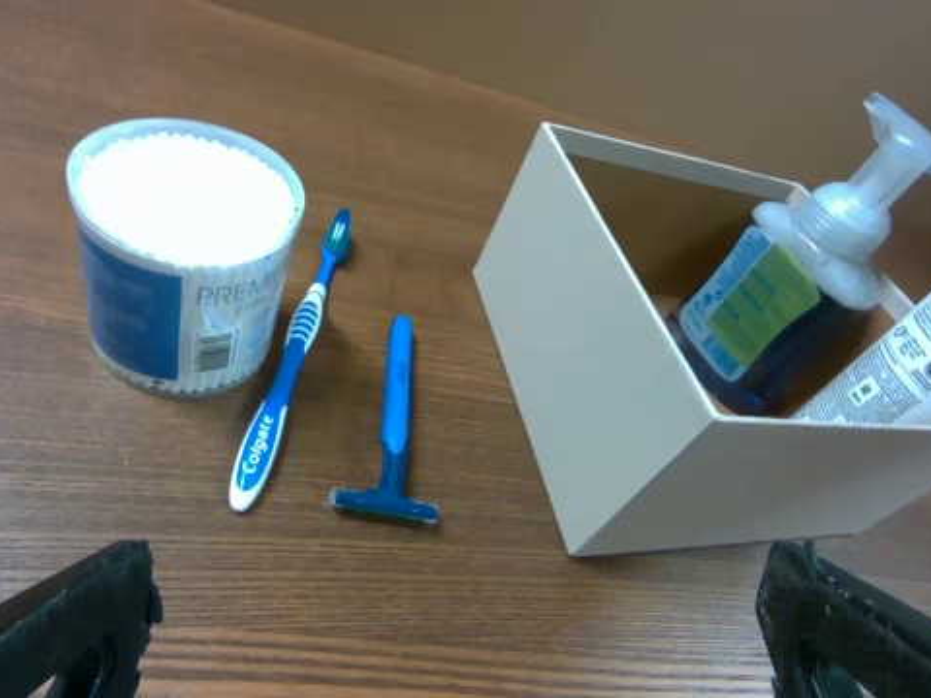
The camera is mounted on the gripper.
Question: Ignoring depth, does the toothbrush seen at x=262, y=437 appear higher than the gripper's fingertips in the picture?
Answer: yes

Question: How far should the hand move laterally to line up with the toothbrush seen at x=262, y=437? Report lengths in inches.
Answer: 3.0 left

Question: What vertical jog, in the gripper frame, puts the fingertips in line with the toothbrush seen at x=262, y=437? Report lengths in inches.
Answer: 2.6 down

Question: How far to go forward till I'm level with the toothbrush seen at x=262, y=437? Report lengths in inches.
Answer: 5.3

